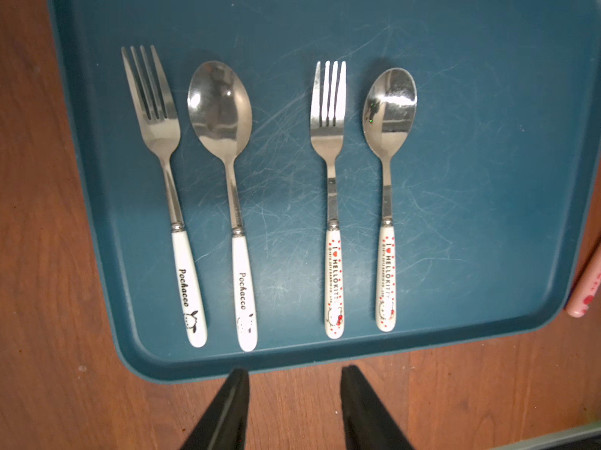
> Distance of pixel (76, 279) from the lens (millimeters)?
approx. 171 mm
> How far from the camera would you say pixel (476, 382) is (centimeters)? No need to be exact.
approx. 25 cm
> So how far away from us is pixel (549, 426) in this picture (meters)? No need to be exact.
approx. 0.29 m
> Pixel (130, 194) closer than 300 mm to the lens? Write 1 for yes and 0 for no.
1
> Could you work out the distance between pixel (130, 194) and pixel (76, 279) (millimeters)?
approx. 69 mm
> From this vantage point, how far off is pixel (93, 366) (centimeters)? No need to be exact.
approx. 18 cm
